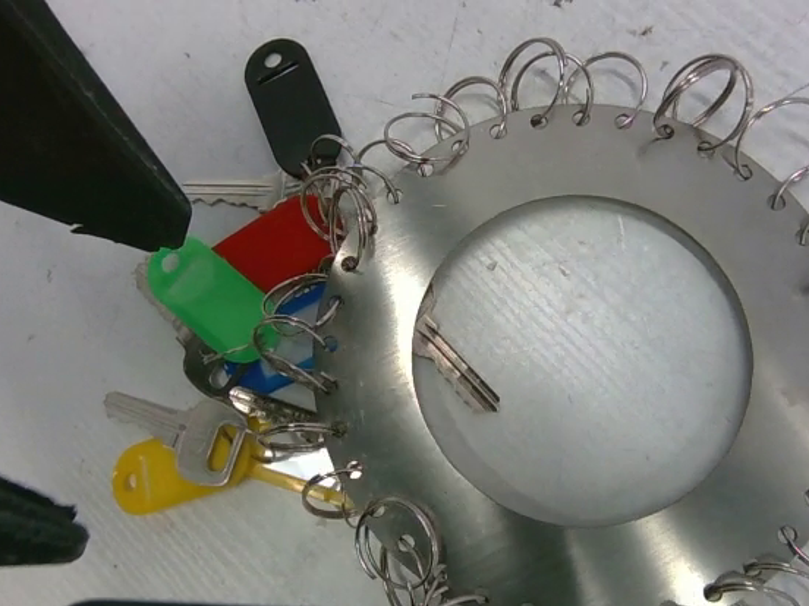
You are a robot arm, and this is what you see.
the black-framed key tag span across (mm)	20
